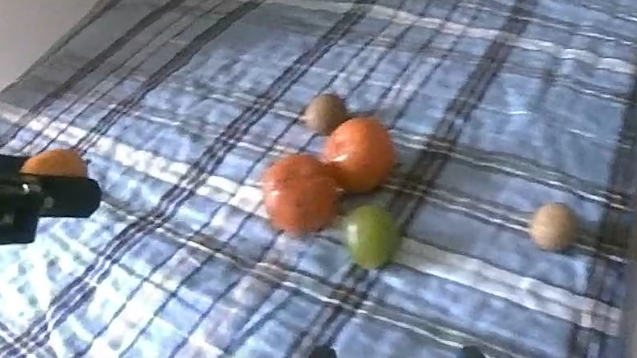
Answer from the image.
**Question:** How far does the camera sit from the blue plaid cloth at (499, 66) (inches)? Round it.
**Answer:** 16

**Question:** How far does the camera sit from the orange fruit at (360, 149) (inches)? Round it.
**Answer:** 12

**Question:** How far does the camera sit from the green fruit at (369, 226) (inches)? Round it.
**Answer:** 11

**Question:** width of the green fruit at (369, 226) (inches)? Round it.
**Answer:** 1

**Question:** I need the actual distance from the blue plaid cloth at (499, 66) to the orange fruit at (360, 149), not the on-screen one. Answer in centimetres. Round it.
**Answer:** 15

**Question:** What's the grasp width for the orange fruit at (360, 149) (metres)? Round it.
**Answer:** 0.03

